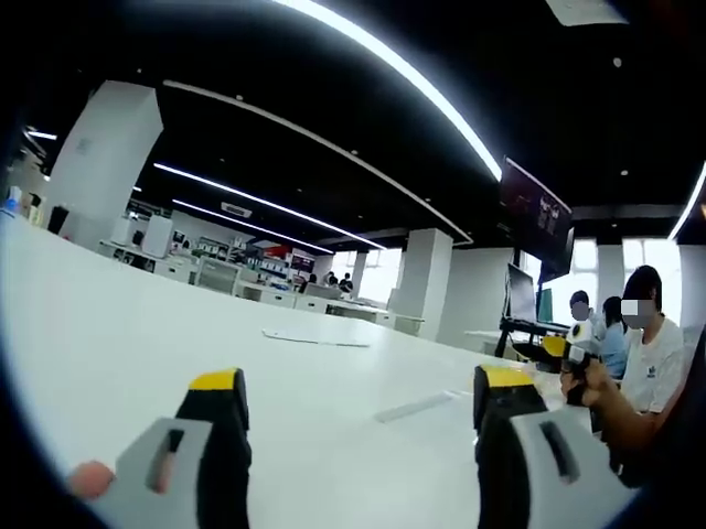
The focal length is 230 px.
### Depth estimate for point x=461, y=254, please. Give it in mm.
5204 millimetres

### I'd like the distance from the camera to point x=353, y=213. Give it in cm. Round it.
493 centimetres

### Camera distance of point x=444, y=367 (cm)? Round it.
50 centimetres

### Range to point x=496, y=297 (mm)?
4232 millimetres

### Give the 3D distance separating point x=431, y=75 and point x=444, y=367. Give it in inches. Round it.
84 inches

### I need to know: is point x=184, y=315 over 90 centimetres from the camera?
no

